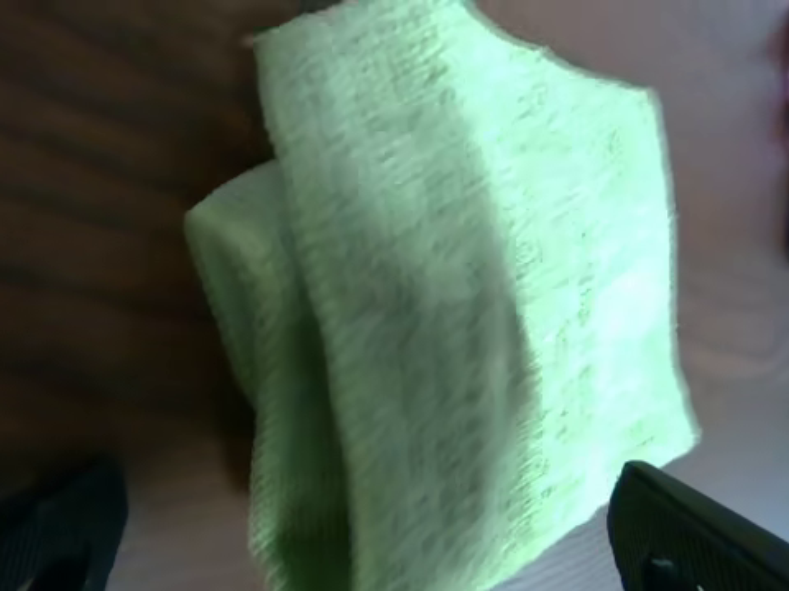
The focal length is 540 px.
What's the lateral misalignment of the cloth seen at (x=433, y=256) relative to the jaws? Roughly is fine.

From here, 14mm to the right.

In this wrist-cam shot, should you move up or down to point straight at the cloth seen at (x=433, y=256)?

Up in the wrist-cam view.

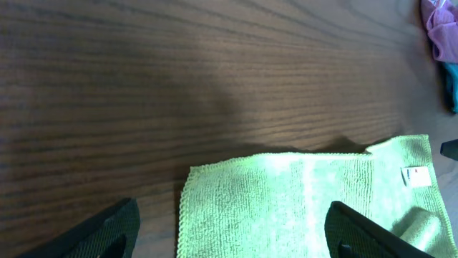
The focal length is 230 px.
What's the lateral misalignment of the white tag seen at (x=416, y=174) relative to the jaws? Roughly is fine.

From here, 205mm to the right.

